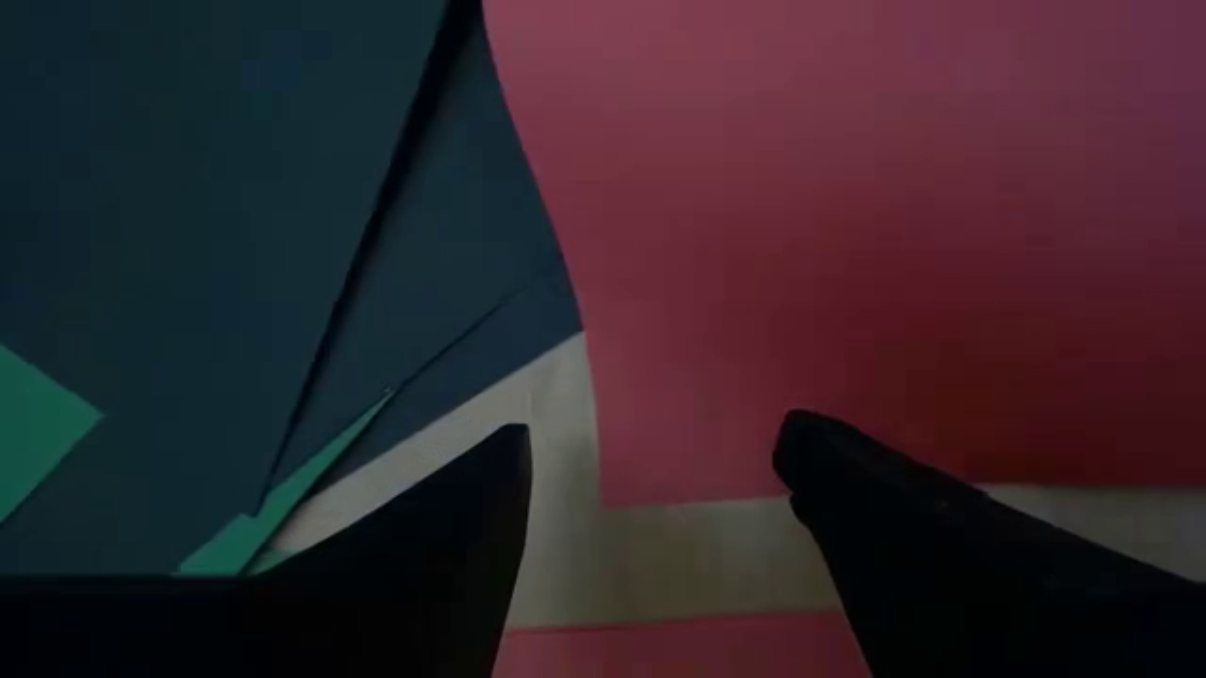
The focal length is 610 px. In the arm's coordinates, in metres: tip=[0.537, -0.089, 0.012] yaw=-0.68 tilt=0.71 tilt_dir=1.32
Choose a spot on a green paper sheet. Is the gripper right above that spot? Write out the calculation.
Green paper sheet: pixel (48, 417)
Where the gripper would land: (669, 448)
Gap right in the image ≈ -0.196 m
Gap up in the image ≈ 0.016 m
Image right, in the arm's axes = (cos(yaw), sin(yaw)) = (cos(-0.68), sin(-0.68)) = (0.778, -0.629)
Image up, in the arm's axes = (-sin(yaw), cos(yaw)) = (0.629, 0.778)
Move = gap right × image right + gap up × image up = -0.196 × (0.778, -0.629) + 0.016 × (0.629, 0.778) = (-0.142, 0.136) m
Target = tip + move = (0.537, -0.089) + (-0.142, 0.136) = (0.395, 0.047) m
Distance to move = √((-0.142)² + 0.136²) = 0.197 m
Lined up (within 0.02 m)? 0.197 ≥ 0.02, so no
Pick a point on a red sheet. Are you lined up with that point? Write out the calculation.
Red sheet: pixel (873, 187)
Where the gripper would land: (669, 448)
Gap right in the image ≈ 0.040 m
Gap up in the image ≈ 0.046 m
Image right, in the arm's axes = (cos(yaw), sin(yaw)) = (cos(-0.68), sin(-0.68)) = (0.778, -0.629)
Image up, in the arm's axes = (-sin(yaw), cos(yaw)) = (0.629, 0.778)
Move = gap right × image right + gap up × image up = 0.040 × (0.778, -0.629) + 0.046 × (0.629, 0.778) = (0.060, 0.011) m
Target = tip + move = (0.537, -0.089) + (0.060, 0.011) = (0.597, -0.078) m
Distance to move = √(0.060² + 0.011²) = 0.061 m
Lined up (within 0.02 m)? 0.061 ≥ 0.02, so no
